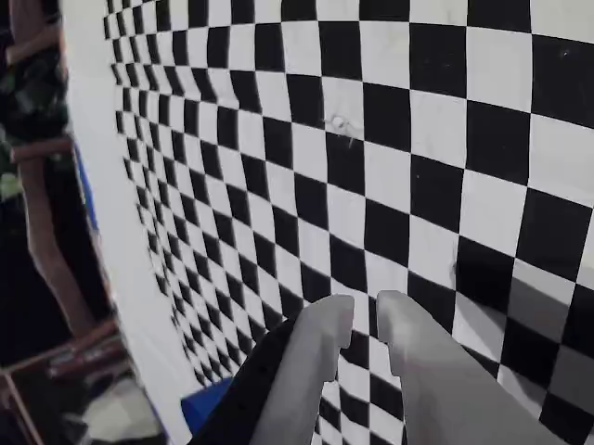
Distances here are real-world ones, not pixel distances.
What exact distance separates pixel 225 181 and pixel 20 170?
656 mm

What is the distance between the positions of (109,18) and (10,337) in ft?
3.395

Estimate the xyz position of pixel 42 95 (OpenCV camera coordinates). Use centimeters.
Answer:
(-59.0, -25.1, 83.6)

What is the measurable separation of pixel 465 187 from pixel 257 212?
119 millimetres

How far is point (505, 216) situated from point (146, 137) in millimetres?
266

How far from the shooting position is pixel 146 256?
1.376ft

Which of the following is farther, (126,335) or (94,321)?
(94,321)

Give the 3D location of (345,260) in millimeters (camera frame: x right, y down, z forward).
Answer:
(4, 16, 194)

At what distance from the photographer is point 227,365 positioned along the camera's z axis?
1.140 feet

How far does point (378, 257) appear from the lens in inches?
7.05

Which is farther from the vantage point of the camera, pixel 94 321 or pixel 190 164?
pixel 94 321

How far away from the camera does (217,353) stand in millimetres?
356

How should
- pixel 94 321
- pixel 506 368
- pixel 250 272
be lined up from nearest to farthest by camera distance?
pixel 506 368 < pixel 250 272 < pixel 94 321

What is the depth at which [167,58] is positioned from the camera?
0.259m

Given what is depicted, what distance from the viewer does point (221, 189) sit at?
10.10 inches

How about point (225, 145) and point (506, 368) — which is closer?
point (506, 368)

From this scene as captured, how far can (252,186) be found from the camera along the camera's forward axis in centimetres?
23.1

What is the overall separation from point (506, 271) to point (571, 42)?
0.224 feet

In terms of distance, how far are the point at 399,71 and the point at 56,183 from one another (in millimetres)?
953

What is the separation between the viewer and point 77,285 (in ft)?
2.446

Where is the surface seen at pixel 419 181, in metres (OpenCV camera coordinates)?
(0.026, -0.012, 0.154)

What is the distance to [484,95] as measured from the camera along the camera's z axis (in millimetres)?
126

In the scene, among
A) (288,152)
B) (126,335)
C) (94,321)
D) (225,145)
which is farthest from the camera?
(94,321)
